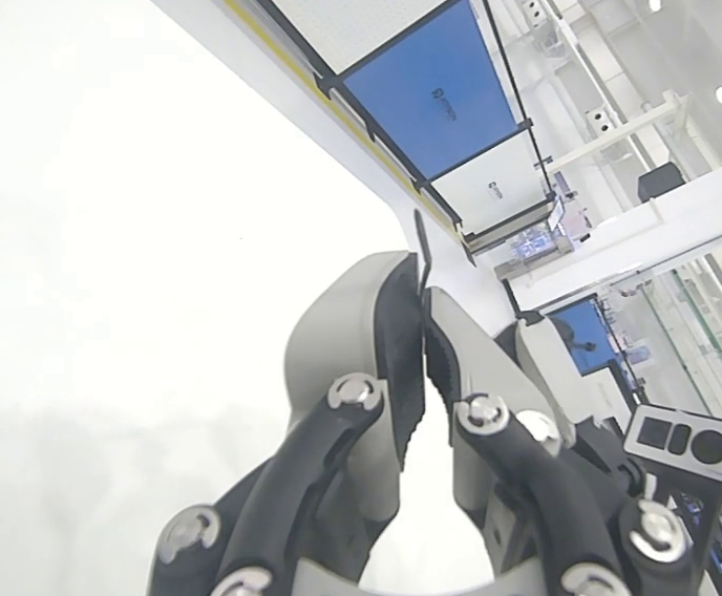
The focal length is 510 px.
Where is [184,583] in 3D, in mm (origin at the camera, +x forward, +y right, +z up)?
(76, -26, -43)

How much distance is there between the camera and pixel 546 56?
4.788 meters

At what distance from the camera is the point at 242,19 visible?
1.961m

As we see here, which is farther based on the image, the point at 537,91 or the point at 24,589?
the point at 537,91

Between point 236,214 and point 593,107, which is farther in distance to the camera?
point 593,107

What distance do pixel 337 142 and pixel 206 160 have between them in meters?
2.037

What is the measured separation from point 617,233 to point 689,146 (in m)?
1.975

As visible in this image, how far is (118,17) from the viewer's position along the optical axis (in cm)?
36.3

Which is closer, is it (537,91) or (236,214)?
(236,214)

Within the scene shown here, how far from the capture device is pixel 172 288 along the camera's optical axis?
0.309 metres

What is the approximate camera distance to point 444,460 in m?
0.557

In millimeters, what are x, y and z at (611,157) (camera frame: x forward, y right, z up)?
(4535, 2486, 1393)

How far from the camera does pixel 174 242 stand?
0.326 m

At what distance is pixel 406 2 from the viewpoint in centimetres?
205.2

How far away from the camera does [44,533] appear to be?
0.196 m

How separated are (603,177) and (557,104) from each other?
90.9cm

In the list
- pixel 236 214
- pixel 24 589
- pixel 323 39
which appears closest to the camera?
pixel 24 589

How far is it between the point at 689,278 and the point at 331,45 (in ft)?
14.375

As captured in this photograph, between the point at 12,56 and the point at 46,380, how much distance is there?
0.179 metres

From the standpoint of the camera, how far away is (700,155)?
4.160m

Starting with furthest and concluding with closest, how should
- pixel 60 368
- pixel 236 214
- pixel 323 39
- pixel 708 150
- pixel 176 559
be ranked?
pixel 708 150 > pixel 323 39 > pixel 236 214 > pixel 60 368 > pixel 176 559

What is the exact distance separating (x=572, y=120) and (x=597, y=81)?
47.8 centimetres

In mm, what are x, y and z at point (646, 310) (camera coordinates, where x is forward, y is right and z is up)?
(4709, 2949, -127)
